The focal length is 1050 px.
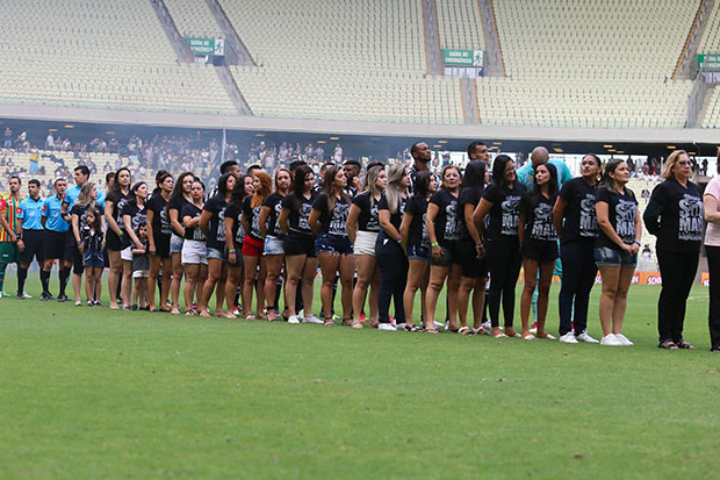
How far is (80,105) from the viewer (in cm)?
4530

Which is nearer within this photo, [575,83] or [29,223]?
[29,223]

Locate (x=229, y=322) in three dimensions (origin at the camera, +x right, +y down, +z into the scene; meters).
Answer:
(-1.57, 0.99, 12.66)

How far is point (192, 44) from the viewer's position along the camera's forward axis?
50.5m

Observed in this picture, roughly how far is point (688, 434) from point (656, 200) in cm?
579

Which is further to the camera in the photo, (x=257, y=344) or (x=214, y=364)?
(x=257, y=344)

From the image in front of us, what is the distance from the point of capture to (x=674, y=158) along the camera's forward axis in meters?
11.0

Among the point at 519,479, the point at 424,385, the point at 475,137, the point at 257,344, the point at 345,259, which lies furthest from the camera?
the point at 475,137

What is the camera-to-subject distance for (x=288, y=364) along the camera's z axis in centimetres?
812

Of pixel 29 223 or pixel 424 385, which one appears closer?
pixel 424 385

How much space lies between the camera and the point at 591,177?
11368 millimetres

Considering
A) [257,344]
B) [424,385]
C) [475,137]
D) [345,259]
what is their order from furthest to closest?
[475,137]
[345,259]
[257,344]
[424,385]

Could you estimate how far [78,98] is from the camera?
45.8 meters

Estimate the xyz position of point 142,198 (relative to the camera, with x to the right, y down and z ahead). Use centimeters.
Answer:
(-324, -62, 1560)

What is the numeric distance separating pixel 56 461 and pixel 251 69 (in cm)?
4687

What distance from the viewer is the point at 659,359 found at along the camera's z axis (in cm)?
949

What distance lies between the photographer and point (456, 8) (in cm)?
5504

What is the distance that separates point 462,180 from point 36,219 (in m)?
8.31

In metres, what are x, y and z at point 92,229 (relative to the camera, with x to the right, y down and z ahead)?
(-4.18, -0.16, 16.34)

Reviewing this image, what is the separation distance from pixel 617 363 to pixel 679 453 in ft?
13.5

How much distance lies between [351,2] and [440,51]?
5945 mm

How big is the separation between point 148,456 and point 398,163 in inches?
356

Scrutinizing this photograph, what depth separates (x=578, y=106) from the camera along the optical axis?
164 ft
